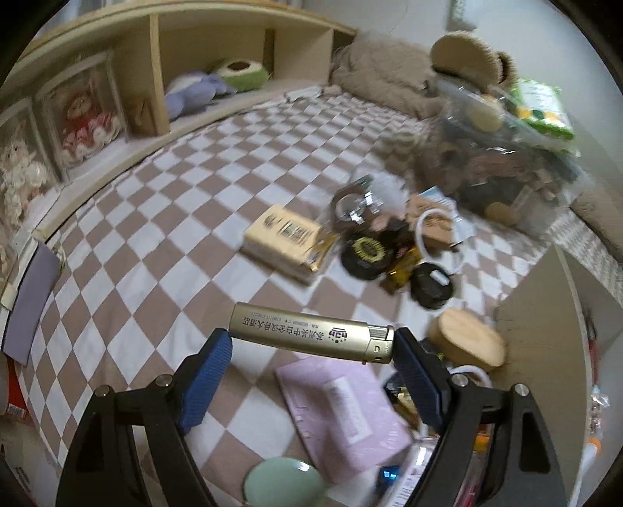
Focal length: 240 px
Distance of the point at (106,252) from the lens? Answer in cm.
19.0 cm.
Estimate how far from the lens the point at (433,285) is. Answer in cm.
21.6 cm.
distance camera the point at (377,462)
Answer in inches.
4.6 in.
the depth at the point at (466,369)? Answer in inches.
5.8 in.
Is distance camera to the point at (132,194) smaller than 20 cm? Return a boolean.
False
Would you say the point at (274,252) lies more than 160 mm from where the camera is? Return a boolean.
True
